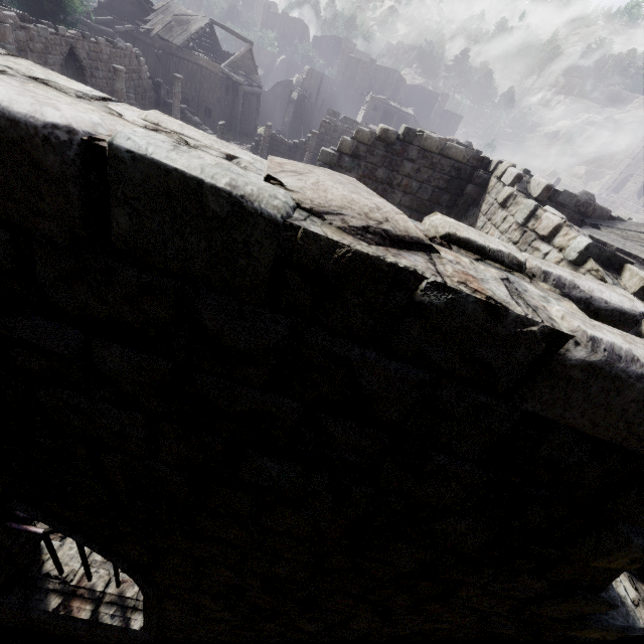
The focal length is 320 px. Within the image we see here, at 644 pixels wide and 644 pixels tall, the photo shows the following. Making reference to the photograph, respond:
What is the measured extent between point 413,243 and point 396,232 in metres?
0.08

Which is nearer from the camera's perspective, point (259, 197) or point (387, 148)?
point (259, 197)

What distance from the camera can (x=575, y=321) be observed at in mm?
1108

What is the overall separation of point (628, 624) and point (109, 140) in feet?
13.0

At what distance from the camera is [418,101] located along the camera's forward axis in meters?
64.9

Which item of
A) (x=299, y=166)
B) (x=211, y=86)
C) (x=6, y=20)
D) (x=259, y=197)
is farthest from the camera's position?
(x=211, y=86)

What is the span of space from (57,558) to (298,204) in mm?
5357

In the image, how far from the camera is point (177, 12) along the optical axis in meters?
31.8

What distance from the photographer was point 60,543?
4.53m

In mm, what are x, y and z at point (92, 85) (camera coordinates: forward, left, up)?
(18891, 13489, 13902)

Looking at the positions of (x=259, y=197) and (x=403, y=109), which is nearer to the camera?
(x=259, y=197)

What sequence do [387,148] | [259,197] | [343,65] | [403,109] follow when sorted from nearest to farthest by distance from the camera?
[259,197] < [387,148] < [403,109] < [343,65]

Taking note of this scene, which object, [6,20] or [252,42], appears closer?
[6,20]

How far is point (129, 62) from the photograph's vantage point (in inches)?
838

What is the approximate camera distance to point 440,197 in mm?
9844

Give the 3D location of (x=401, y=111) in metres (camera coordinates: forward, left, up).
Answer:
(46.84, -11.64, 30.67)

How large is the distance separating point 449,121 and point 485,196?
7550cm

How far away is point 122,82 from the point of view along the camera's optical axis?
17.5 m

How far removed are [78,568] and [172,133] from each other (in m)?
5.76

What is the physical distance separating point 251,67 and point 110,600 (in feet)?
146

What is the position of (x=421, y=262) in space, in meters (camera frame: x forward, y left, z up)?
(1.10, -0.34, 0.20)

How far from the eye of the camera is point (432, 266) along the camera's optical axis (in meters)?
1.11

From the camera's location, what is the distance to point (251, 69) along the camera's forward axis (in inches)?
1398
